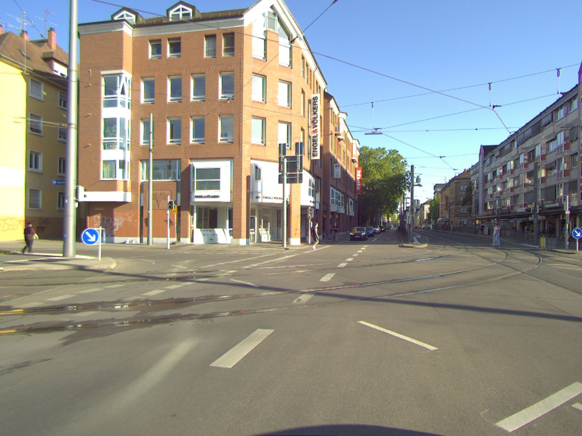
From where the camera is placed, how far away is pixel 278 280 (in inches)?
374

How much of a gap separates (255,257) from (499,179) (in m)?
66.5

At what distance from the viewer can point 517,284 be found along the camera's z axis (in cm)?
900

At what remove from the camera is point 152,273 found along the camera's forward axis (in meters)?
10.8

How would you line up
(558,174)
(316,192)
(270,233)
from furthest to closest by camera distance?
1. (558,174)
2. (316,192)
3. (270,233)

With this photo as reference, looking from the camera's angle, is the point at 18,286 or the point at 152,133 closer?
the point at 18,286

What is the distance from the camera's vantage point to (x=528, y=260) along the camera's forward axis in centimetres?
1532

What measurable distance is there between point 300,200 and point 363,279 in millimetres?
21515

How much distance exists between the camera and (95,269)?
1132 centimetres

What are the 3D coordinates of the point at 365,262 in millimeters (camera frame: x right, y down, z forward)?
(2961, 1700, 14081)

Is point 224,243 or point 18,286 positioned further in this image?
point 224,243

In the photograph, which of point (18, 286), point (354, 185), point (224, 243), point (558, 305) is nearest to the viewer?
point (558, 305)

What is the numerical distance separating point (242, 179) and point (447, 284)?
20592 millimetres

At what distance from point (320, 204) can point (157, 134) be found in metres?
18.3

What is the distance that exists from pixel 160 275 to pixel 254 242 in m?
17.3

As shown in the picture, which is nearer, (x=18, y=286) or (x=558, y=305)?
(x=558, y=305)

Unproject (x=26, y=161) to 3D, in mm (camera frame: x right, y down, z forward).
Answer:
(-23931, -4898, 33049)

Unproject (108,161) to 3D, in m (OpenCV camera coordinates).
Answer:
(-14.68, -4.34, 29.22)

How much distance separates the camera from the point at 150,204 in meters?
29.0

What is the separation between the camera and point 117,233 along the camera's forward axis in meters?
29.6

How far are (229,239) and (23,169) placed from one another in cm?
2090

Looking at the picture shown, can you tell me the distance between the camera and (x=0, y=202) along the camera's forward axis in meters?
30.7

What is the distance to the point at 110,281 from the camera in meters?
9.15
